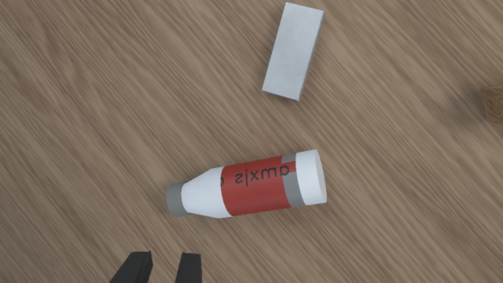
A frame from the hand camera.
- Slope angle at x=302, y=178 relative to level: 12 deg
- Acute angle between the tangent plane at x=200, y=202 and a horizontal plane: 19 deg
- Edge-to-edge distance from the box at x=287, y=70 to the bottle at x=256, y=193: 4.0 centimetres
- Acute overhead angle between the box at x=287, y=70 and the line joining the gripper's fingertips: 76 deg
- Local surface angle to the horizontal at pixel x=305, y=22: 0 deg
